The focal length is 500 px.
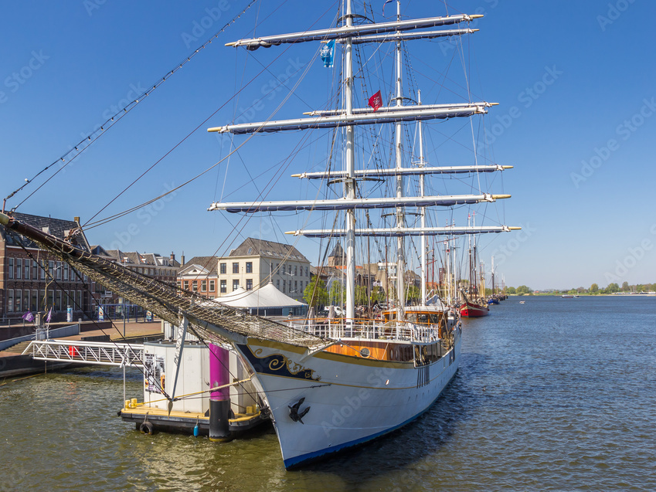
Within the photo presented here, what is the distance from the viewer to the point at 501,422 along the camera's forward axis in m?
20.1

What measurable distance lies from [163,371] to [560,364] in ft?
89.8

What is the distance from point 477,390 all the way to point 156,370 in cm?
1640

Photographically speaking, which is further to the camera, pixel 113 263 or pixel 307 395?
pixel 307 395

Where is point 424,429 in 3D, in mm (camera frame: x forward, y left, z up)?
(18875, -3608, -6903)

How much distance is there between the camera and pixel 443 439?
58.7 feet

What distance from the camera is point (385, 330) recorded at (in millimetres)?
22393

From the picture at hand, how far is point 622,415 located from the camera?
21.1 m

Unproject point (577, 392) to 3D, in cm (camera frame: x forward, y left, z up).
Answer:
(2545, -1242, -733)

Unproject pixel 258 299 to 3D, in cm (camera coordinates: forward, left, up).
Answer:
(2614, 368, -282)

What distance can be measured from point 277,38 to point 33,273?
3707cm

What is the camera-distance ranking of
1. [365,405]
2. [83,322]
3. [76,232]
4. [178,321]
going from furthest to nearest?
[83,322], [365,405], [178,321], [76,232]

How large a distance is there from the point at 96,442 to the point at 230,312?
26.9 ft

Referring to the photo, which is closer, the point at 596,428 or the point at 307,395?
the point at 307,395

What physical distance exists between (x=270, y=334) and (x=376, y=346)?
19.0 feet

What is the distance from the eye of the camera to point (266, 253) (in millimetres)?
65880

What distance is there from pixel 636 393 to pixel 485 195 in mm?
12260

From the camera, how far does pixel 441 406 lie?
22.7 m

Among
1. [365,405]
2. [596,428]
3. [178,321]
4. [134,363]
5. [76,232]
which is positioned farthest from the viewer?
[134,363]

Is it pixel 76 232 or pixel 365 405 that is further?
pixel 365 405

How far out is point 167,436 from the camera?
17.0 m

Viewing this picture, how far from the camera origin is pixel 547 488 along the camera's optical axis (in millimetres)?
13894

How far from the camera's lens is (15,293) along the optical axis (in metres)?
44.0
